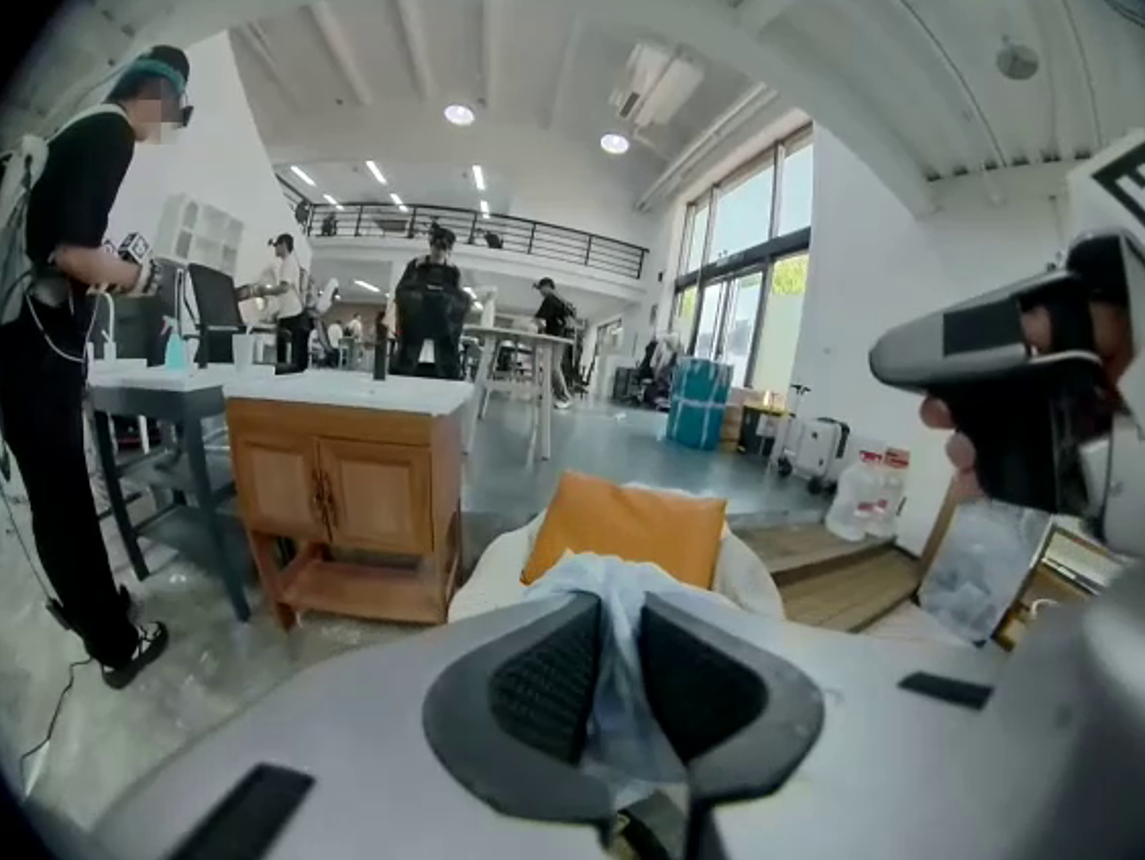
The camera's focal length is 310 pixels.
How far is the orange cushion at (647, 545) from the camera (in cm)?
90.0
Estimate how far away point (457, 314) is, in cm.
190.0
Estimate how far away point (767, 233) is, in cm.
369.6
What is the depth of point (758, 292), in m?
3.88
